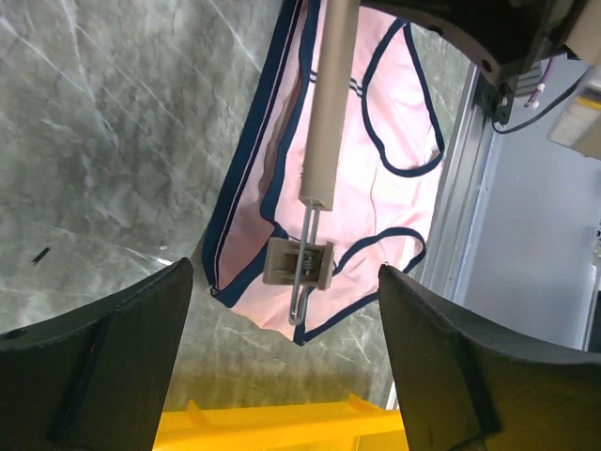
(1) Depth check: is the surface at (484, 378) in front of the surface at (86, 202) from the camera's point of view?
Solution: Yes
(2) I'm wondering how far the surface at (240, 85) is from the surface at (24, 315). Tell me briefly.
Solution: My estimate is 19.1 cm.
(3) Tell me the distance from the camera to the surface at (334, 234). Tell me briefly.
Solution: Approximately 31.0 cm.
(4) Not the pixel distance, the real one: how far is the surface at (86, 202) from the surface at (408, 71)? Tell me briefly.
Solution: Just about 30.3 cm.
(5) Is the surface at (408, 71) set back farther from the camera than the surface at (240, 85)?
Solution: Yes
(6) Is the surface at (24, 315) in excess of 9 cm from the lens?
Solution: Yes
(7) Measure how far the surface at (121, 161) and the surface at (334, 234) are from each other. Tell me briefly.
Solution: About 17.0 cm, straight-line.
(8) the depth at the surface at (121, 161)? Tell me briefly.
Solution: Depth: 21.6 cm.
